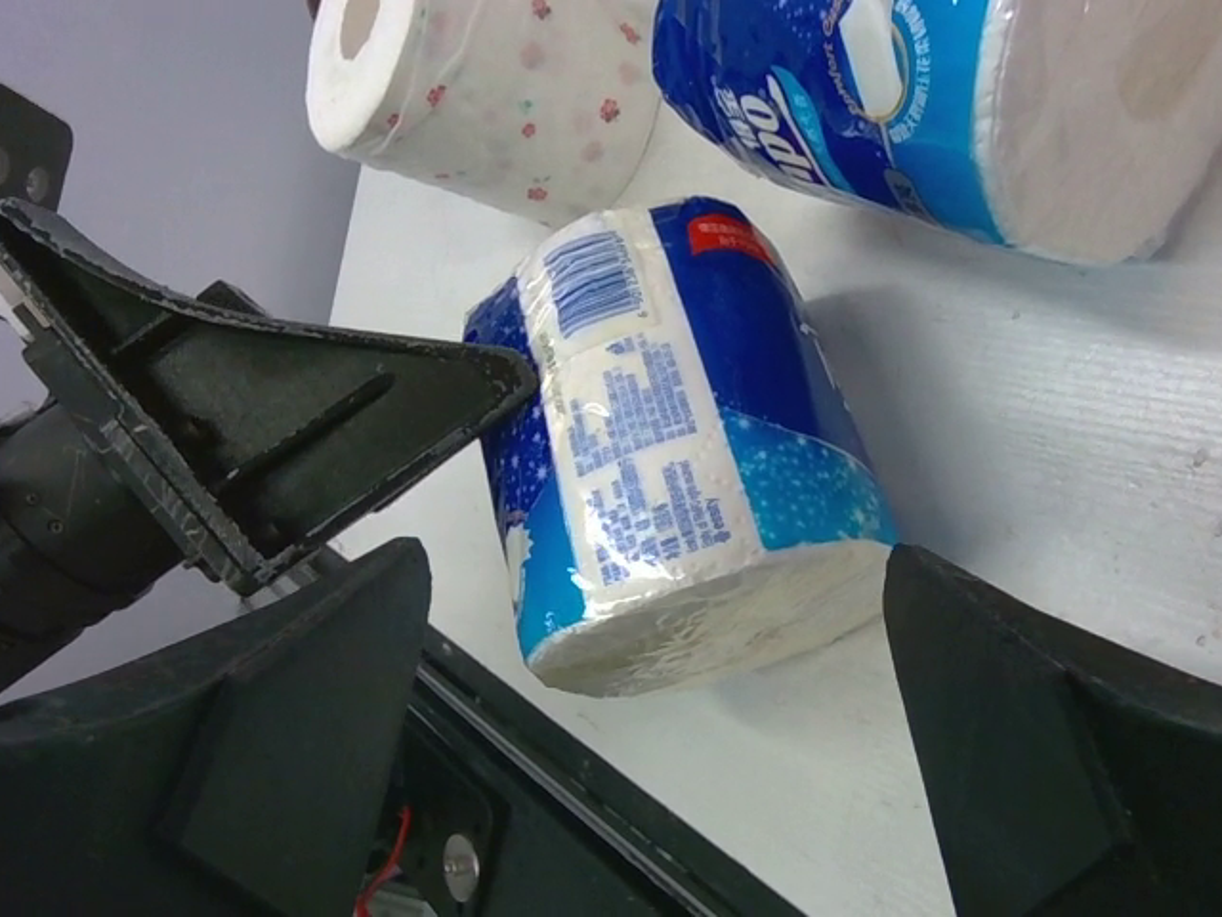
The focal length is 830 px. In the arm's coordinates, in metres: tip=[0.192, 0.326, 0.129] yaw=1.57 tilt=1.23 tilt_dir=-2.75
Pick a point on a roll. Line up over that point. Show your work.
Roll: at (697, 530)
Spot straight below the gripper: (978, 577)
Gap right in the image: about -0.019 m
Gap up in the image: about 0.009 m
Image right, in the arm's axes = (cos(yaw), sin(yaw)) = (cos(1.57), sin(1.57)) = (0.001, 1.000)
Image up, in the arm's axes = (-sin(yaw), cos(yaw)) = (-1.000, 0.001)
Move = gap right * image right + gap up * image up = -0.019 * (0.001, 1.000) + 0.009 * (-1.000, 0.001) = (-0.009, -0.019) m
Target = tip + move = (0.192, 0.326) + (-0.009, -0.019) = (0.183, 0.307) m
Distance to move = sqrt((-0.009)^2 + (-0.019)^2) = 0.021 m
Lined up before the move (within 0.02 m)? 0.021 >= 0.02, so no
